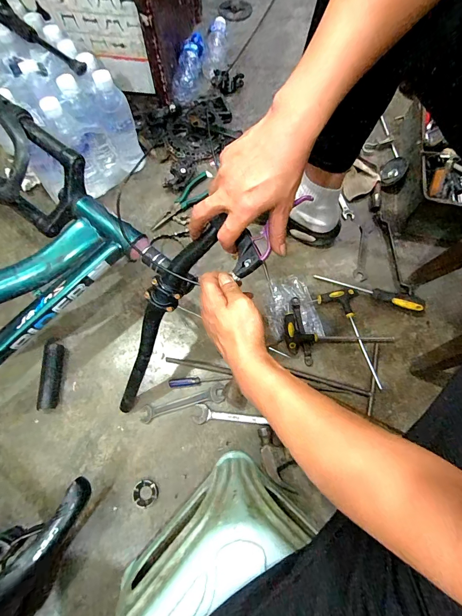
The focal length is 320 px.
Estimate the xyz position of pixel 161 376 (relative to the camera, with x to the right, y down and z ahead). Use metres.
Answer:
(-0.133, 0.132, 0.622)

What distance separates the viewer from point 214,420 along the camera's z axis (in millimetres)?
593

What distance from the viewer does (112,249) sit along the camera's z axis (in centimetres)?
54.0

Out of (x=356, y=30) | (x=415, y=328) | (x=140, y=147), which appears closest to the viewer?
(x=356, y=30)

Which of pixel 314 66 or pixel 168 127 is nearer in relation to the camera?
pixel 314 66

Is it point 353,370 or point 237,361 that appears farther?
point 353,370

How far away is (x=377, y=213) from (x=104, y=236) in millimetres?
596

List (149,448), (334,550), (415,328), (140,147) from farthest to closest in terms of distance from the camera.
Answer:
(140,147)
(415,328)
(149,448)
(334,550)

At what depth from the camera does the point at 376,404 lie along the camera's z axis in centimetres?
59.6

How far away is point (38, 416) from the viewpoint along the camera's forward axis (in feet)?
1.950

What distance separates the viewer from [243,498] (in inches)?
15.55

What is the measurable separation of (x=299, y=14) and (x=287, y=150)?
1062 millimetres

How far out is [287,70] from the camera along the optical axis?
94.5 centimetres

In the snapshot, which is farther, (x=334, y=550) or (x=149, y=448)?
(x=149, y=448)

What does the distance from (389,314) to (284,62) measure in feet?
2.618

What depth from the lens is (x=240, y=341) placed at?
0.363 meters

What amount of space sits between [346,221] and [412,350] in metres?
0.317

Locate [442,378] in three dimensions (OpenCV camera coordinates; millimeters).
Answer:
(402, 134, 616)

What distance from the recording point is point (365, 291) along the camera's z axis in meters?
0.674

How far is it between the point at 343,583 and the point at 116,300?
0.583 m

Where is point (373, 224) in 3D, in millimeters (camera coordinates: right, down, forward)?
(326, -190, 743)

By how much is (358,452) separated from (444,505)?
0.199 ft

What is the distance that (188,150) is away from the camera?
815mm
